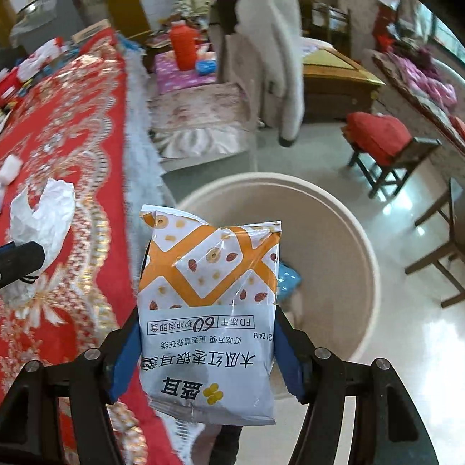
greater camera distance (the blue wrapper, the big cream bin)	blue wrapper
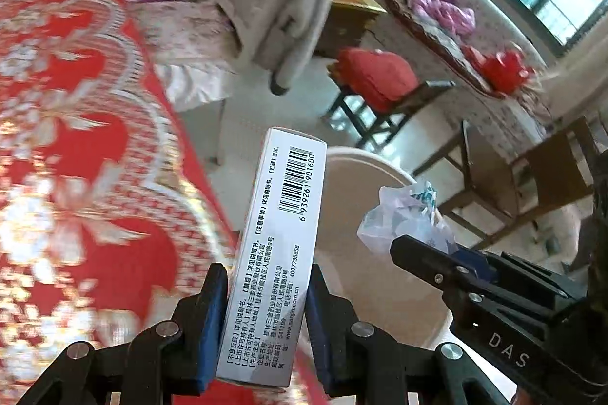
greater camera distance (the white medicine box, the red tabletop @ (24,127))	red tabletop
